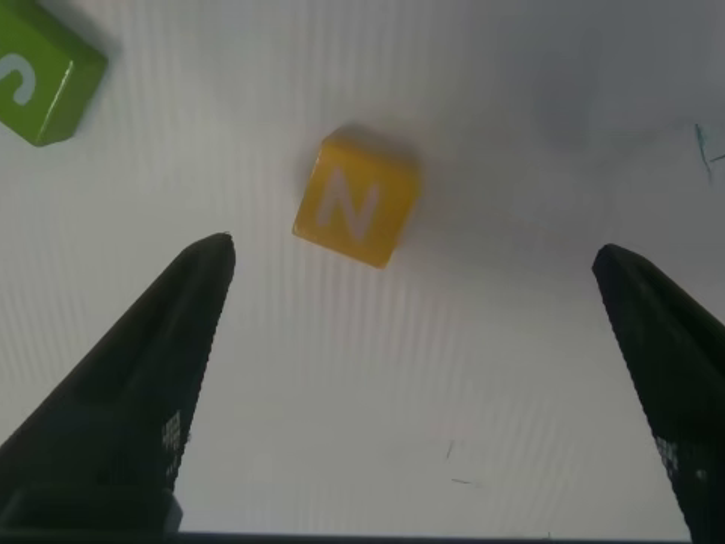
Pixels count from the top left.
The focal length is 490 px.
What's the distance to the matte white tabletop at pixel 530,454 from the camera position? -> About 186 mm.
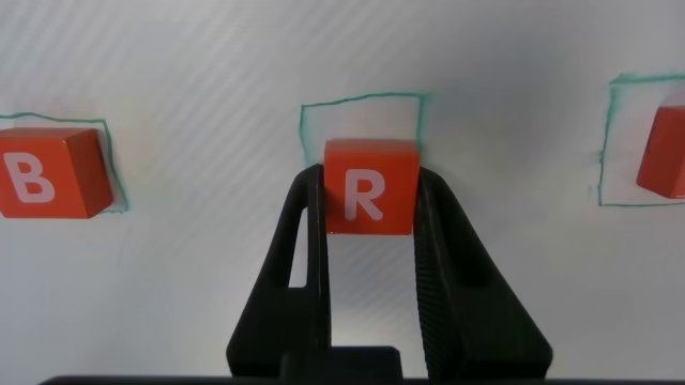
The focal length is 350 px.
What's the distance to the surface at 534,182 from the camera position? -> About 130 mm.
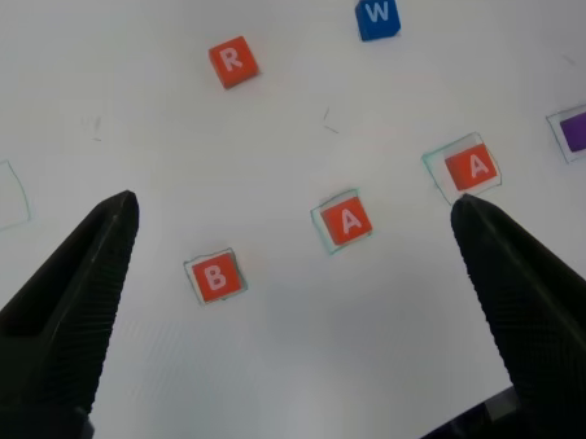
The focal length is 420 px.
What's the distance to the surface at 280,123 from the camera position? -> About 342 mm.
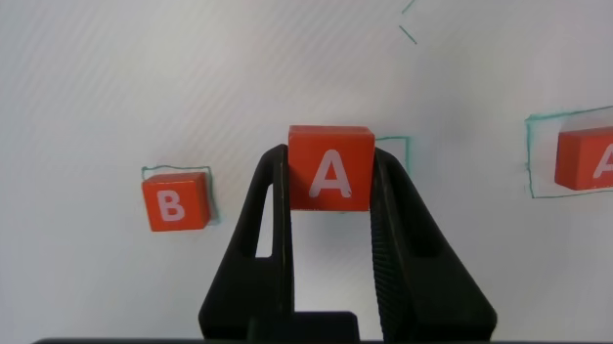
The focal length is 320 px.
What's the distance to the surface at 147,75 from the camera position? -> About 164 mm.
